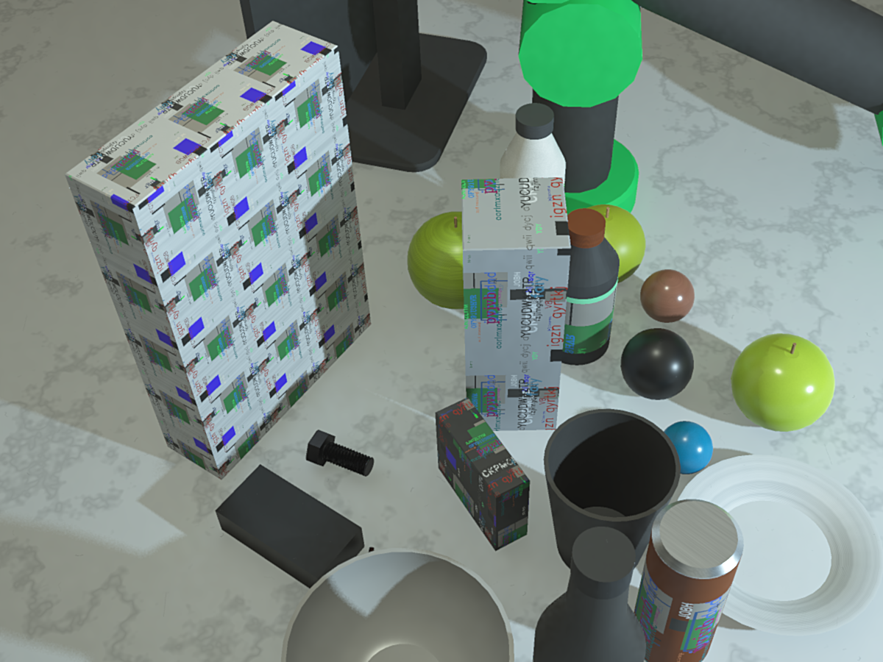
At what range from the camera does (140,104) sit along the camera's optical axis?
1147 mm

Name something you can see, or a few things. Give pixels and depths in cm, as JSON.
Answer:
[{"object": "ball", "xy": [667, 296], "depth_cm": 88.8}, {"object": "block", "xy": [288, 527], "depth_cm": 76.9}]

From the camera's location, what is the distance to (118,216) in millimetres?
638

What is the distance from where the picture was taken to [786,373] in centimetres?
79.6

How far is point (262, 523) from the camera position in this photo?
2.533ft

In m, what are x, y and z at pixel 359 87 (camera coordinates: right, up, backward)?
(-0.086, 0.255, -1.138)

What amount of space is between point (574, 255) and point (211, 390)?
285mm

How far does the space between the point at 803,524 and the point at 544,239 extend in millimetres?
289

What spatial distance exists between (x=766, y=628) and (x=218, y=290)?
0.426 meters

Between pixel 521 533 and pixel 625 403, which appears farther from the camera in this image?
pixel 625 403

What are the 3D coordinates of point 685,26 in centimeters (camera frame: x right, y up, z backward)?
(19.7, 24.6, -87.5)

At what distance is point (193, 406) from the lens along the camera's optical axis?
764 millimetres

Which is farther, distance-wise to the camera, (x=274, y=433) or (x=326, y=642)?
(x=274, y=433)

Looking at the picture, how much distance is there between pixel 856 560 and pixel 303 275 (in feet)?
1.449

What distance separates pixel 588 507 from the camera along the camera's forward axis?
2.617ft

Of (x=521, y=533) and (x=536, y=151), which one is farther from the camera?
(x=536, y=151)

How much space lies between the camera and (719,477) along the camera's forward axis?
800 mm

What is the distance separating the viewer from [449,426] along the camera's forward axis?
0.767 metres
